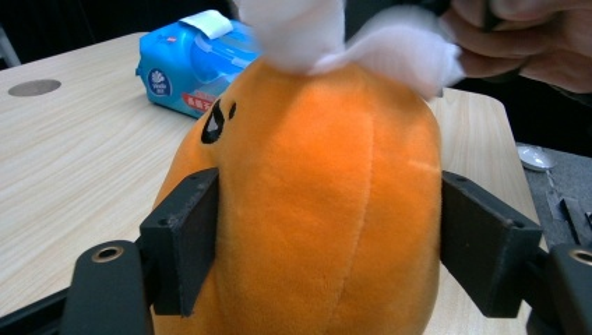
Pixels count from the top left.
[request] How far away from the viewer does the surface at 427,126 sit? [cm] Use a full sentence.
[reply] The depth of the surface at 427,126 is 8.3 centimetres.
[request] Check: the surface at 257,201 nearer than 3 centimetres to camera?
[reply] No
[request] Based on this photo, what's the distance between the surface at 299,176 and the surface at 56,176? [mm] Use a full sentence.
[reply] The surface at 56,176 lies at a distance from the surface at 299,176 of about 246 millimetres.
